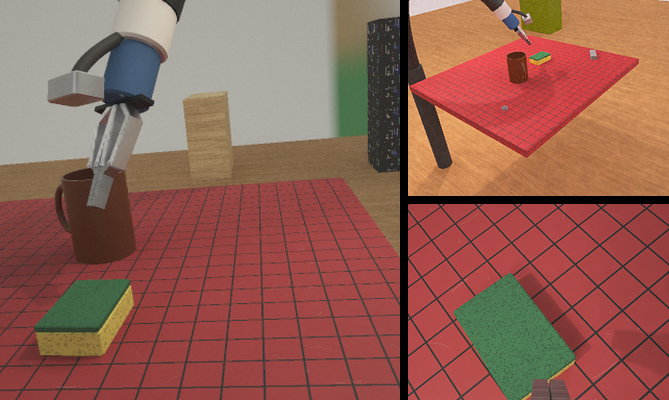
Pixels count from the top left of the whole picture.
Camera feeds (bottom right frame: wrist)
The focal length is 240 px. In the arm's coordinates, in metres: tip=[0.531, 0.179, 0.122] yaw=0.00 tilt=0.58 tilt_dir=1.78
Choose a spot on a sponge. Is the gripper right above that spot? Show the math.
Sponge: at (513, 338)
Going straight down, the gripper lands at: (556, 395)
Gap right in the image ~ -0.033 m
Gap up in the image ~ 0.043 m
Image right, in the arm's axes = (cos(yaw), sin(yaw)) = (cos(0.00), sin(0.00)) = (1.000, 0.000)
Image up, in the arm's axes = (-sin(yaw), cos(yaw)) = (0.000, 1.000)
Move = gap right * image right + gap up * image up = -0.033 * (1.000, 0.000) + 0.043 * (0.000, 1.000) = (-0.033, 0.043) m
New position = tip + move = (0.531, 0.179) + (-0.033, 0.043) = (0.498, 0.222) m
Distance to move = sqrt((-0.033)**2 + 0.043**2) = 0.054 m
Lined up (within 0.02 m)? 0.054 >= 0.02, so no
